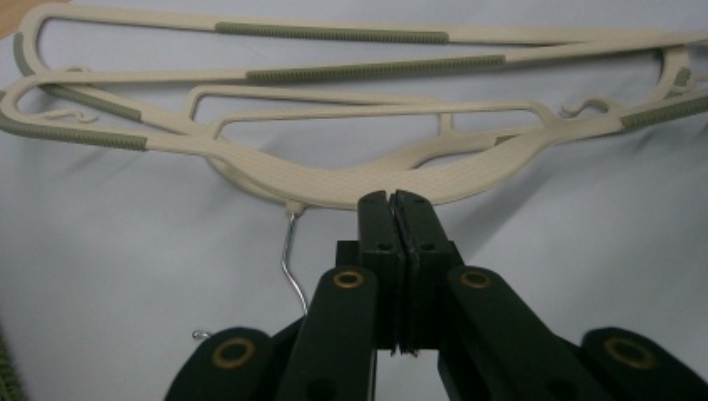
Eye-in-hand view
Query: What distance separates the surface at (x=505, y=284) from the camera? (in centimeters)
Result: Approximately 7.0 cm.
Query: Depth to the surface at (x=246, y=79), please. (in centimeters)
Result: About 22.0 cm.
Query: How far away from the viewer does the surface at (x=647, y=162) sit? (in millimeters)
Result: 186 mm.
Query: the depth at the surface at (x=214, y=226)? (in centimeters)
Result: It's about 18.4 cm away.
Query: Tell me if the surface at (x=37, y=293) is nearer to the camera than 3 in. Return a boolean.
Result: false
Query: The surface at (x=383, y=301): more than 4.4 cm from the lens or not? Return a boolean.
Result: true
